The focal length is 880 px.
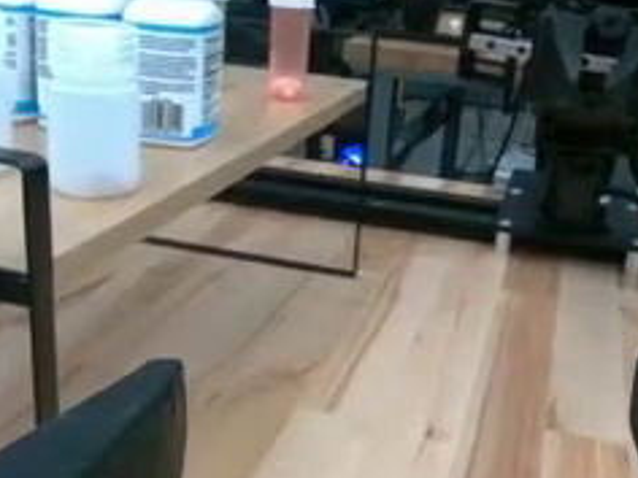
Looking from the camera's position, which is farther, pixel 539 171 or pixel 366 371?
pixel 539 171

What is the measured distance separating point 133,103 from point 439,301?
0.353 meters

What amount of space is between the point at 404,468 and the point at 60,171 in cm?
22.2

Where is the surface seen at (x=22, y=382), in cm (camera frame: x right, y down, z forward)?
(-16.3, 7.9, 48.2)

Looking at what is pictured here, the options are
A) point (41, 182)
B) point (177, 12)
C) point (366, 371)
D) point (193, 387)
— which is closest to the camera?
point (41, 182)

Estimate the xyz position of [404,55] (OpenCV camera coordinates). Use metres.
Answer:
(0.206, -0.442, 2.113)

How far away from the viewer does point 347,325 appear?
581 mm

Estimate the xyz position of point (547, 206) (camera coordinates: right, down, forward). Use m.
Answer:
(0.194, -0.027, 0.742)

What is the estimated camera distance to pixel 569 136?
0.710 metres

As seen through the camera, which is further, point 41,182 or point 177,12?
point 177,12

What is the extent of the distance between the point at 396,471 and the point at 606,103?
0.861ft

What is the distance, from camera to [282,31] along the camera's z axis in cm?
52.1

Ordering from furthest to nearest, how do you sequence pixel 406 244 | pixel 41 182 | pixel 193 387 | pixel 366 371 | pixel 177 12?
pixel 406 244
pixel 366 371
pixel 193 387
pixel 177 12
pixel 41 182

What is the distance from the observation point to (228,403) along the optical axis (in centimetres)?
47.5

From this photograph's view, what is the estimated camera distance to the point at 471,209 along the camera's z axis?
796 mm

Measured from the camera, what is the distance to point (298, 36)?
525 millimetres

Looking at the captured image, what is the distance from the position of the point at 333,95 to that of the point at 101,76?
10.68 inches

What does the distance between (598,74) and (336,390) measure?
10.37 inches

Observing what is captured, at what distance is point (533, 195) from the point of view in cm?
76.3

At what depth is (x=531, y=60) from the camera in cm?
56.8

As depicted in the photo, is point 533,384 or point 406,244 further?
point 406,244

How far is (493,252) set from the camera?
28.99 inches

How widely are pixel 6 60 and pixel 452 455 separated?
0.911ft
